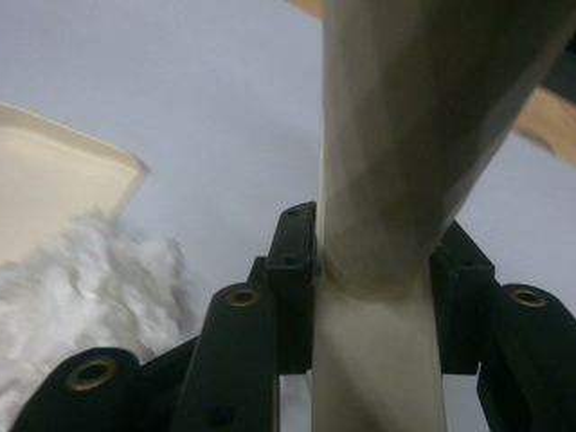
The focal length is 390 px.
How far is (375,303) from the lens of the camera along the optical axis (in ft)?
0.271

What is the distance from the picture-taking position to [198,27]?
334 mm

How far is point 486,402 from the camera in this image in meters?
0.069

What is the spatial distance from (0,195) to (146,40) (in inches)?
6.35

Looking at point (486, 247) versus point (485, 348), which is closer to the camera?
point (485, 348)

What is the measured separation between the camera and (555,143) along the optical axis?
305 millimetres

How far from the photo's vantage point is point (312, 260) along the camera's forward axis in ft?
0.282

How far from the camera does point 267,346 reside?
0.062 meters

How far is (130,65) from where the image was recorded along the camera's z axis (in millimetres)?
304

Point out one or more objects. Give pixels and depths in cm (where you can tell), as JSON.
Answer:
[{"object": "dustpan", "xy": [15, 189], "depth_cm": 24.2}, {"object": "brush", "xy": [420, 135]}]

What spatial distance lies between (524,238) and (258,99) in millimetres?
206

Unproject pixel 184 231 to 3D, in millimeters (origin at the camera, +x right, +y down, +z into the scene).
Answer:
(-59, 9, 230)

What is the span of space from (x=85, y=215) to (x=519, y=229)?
0.263m

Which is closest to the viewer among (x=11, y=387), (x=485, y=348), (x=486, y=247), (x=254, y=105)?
(x=485, y=348)

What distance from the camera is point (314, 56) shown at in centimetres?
32.1

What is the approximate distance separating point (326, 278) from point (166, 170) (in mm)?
191

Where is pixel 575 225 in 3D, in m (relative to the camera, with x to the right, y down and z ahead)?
(0.189, 0.007, 0.240)

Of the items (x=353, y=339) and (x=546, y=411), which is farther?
(x=353, y=339)
